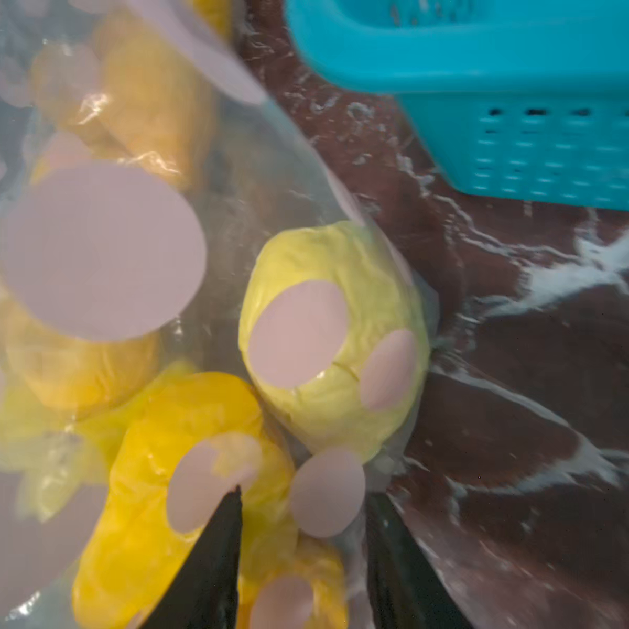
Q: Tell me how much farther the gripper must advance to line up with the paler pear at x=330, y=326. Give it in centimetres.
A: 2.5 centimetres
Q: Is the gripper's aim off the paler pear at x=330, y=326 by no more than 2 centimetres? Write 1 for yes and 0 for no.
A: 0
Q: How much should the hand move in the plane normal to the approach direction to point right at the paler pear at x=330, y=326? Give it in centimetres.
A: right 0.7 centimetres; up 3.9 centimetres
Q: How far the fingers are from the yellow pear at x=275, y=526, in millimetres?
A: 11 millimetres
